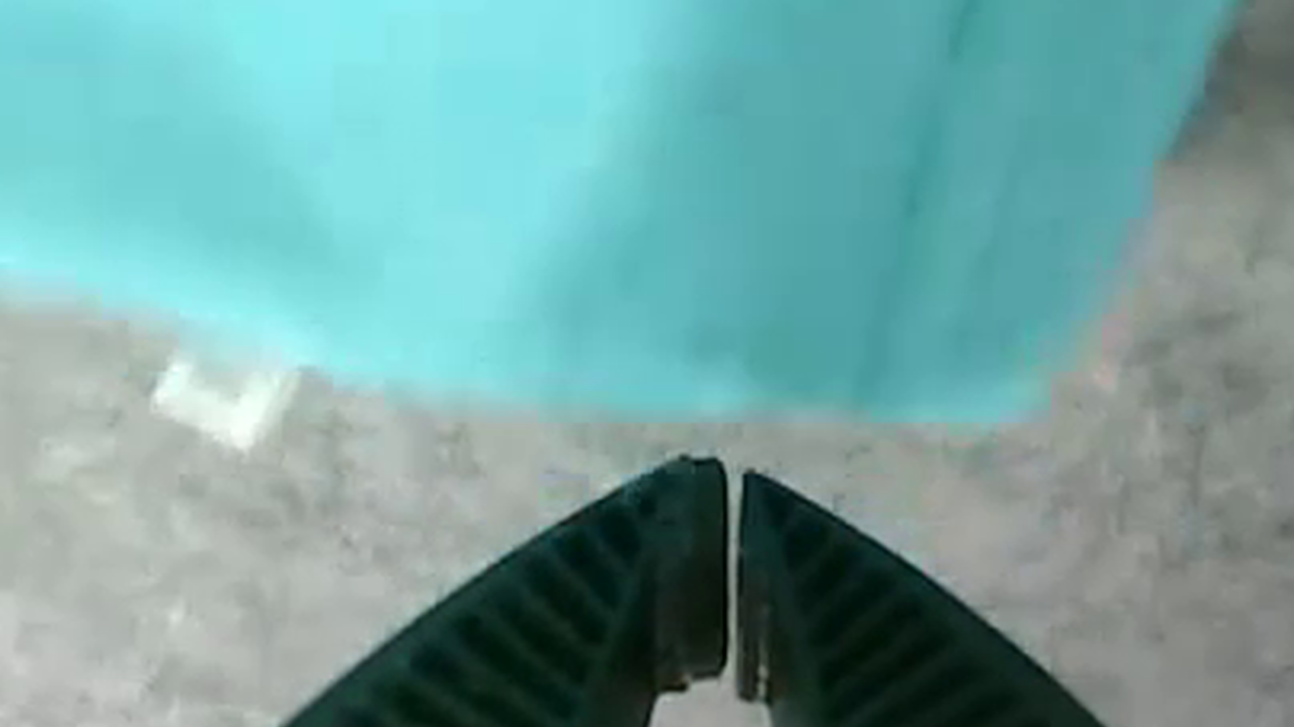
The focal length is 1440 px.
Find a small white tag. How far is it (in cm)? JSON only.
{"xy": [229, 405], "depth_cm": 16.8}
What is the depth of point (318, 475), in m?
0.18
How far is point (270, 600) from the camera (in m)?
0.20
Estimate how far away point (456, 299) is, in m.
0.15
